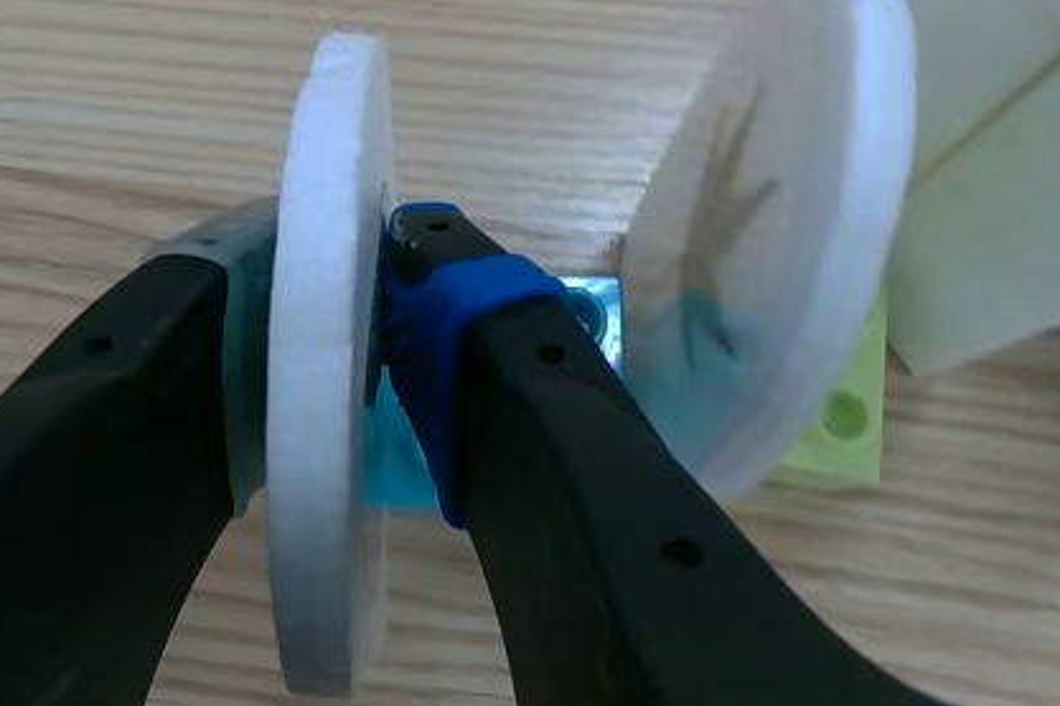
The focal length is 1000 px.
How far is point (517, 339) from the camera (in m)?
0.094
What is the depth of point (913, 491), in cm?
16.5
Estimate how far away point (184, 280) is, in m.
0.097
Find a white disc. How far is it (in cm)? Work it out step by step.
Pixel: (334, 125)
Edges: (319, 691), (336, 34)
Span in the image = √((336 - 319)² + (691 - 34)²) = 657 px
Actual span ≈ 6.1 cm
Distance = focal length × actual span / span in the image = 1000 × 6.1 / 657 = 9.3 cm
